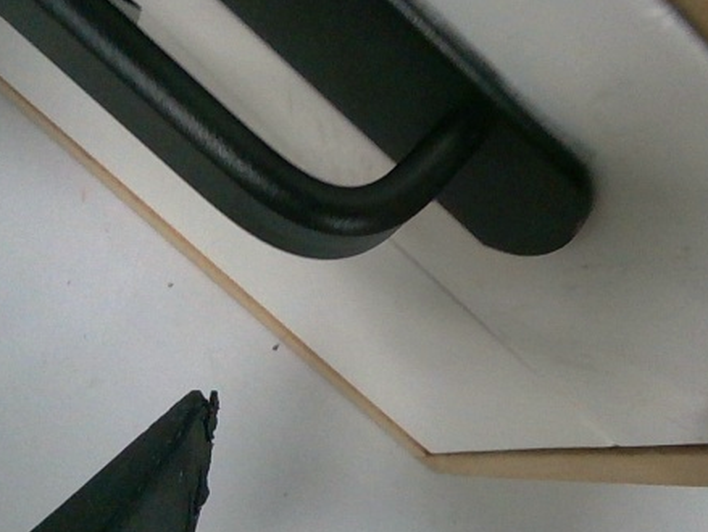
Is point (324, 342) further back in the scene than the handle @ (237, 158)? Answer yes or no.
Yes
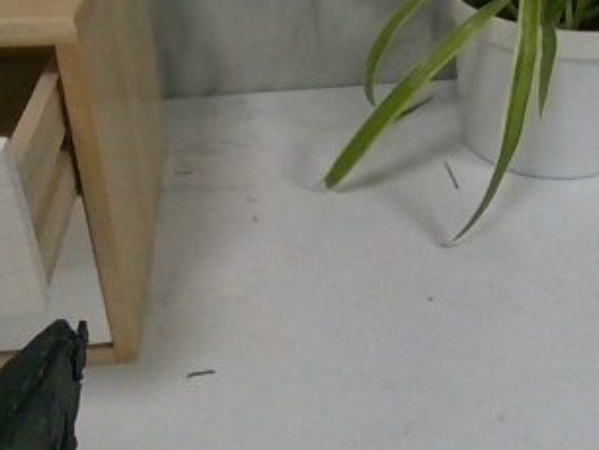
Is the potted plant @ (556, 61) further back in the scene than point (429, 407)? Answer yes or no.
Yes
